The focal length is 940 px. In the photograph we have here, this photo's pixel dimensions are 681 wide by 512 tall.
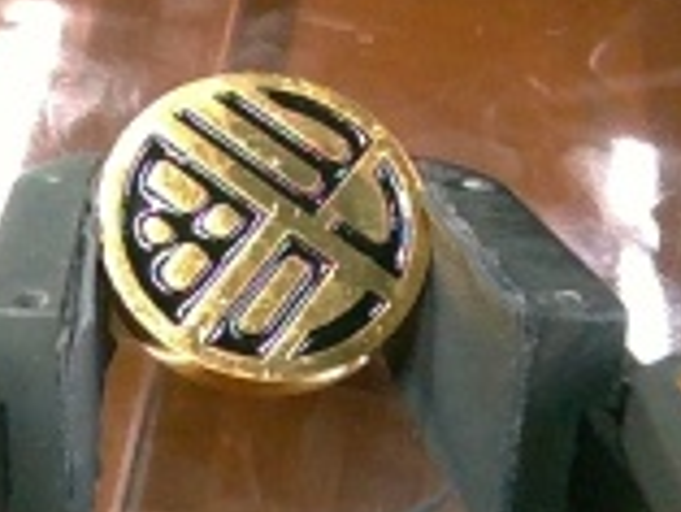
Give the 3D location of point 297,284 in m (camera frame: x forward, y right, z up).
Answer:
(0.094, -0.005, -0.003)

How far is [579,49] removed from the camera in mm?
224

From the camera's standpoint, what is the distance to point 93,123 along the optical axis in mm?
192

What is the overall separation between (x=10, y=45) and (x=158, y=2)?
0.114ft

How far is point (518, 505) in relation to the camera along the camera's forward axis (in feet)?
0.28

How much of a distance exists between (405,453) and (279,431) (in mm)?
24

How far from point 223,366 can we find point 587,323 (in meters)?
0.03

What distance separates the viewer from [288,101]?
0.10 m

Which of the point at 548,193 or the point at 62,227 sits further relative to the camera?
the point at 548,193

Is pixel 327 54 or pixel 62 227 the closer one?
pixel 62 227

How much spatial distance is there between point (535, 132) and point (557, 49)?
0.02 meters

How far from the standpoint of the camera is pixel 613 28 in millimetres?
228

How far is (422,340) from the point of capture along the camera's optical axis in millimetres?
100

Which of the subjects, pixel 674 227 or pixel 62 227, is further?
pixel 674 227

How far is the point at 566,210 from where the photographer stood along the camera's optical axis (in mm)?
209

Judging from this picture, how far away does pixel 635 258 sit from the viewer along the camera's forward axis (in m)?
0.21

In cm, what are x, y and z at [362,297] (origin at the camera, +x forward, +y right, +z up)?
(9.5, 0.2, -0.4)

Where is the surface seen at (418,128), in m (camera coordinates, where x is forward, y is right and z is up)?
(0.208, 0.016, 0.028)

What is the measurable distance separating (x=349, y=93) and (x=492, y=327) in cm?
13.0

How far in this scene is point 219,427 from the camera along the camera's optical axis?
177mm
